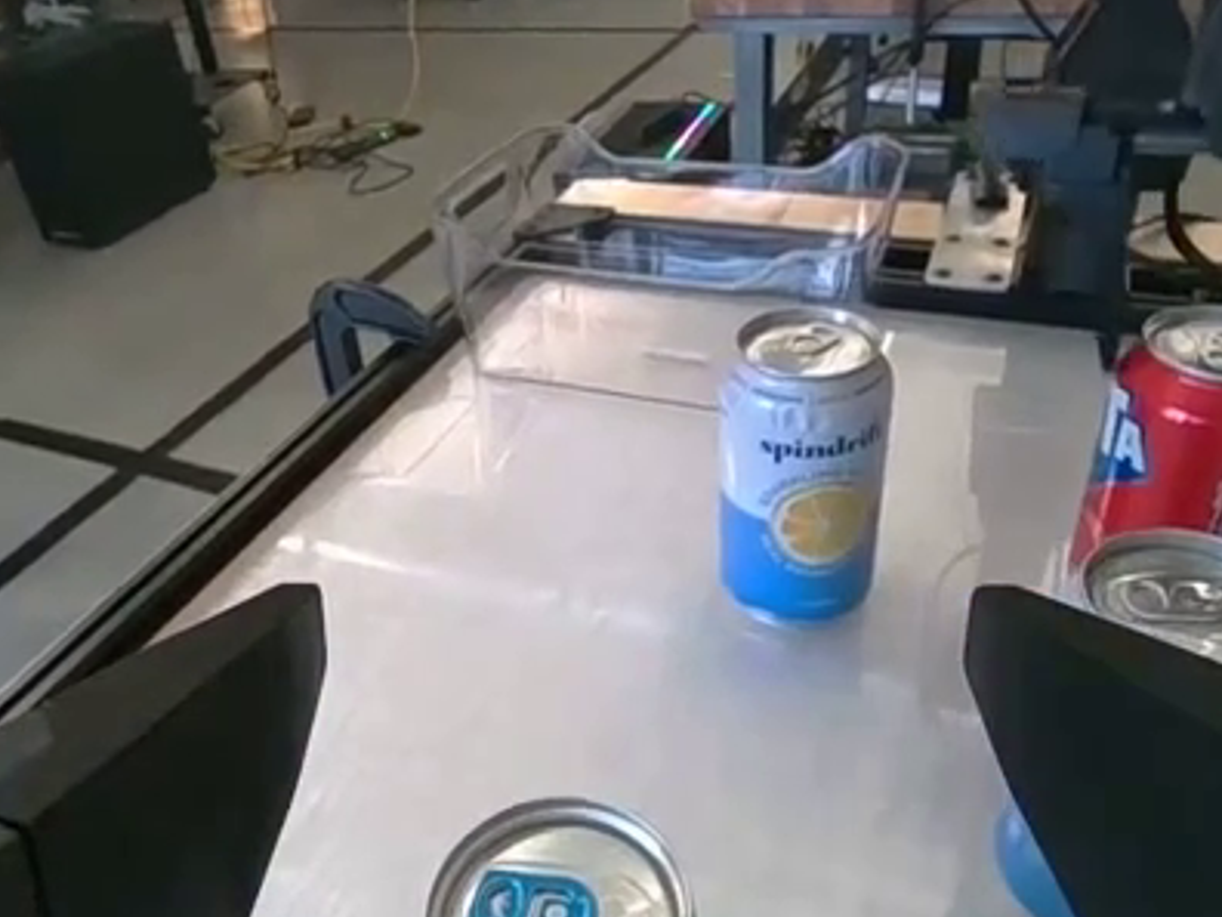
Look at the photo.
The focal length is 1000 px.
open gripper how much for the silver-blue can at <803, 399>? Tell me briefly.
Maybe 6 cm.
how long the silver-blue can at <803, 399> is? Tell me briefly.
Roughly 13 cm.
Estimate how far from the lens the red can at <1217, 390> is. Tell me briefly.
33 cm, roughly.
